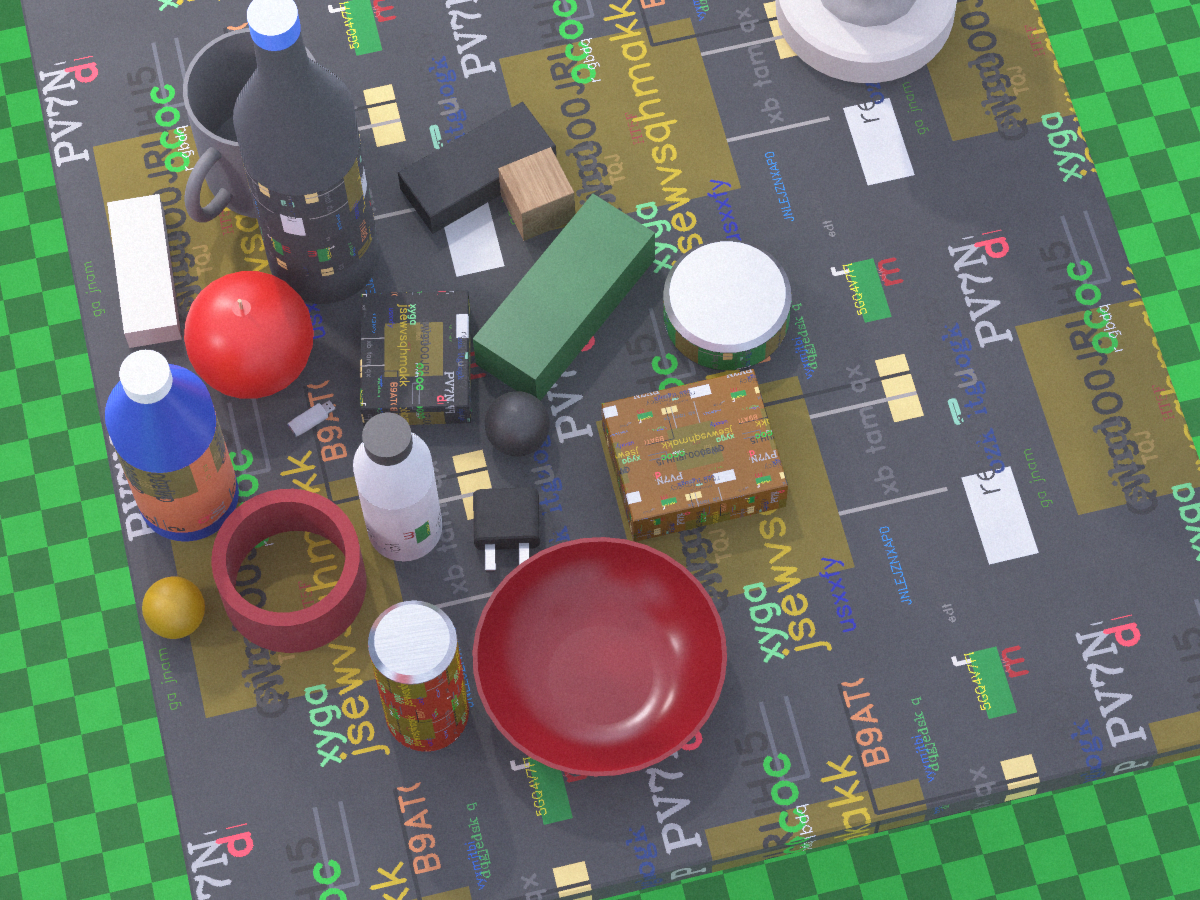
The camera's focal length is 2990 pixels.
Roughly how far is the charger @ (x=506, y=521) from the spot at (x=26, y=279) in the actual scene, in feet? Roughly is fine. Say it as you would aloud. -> three feet
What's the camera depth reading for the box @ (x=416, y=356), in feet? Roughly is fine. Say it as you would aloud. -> six feet
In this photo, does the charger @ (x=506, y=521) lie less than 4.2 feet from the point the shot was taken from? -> nope
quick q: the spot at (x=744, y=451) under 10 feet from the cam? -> yep
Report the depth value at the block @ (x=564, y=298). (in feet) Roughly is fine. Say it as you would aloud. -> six feet
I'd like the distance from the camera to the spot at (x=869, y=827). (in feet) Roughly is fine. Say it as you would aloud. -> six feet
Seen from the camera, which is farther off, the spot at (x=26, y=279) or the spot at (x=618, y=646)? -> the spot at (x=26, y=279)
